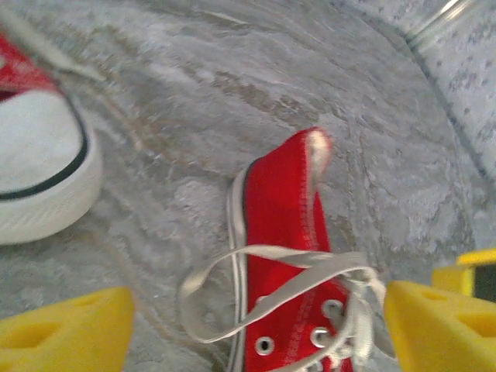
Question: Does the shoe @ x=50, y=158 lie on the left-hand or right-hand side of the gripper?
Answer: left

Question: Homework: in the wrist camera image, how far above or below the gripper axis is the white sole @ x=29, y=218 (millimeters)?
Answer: up: 9

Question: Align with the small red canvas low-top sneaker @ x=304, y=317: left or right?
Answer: right

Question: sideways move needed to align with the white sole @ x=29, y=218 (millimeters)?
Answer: left: 89

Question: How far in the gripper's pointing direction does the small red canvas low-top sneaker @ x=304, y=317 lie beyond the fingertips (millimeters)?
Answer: 41

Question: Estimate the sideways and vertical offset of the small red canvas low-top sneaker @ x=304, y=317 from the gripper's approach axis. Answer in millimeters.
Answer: right: 25 and down: 54

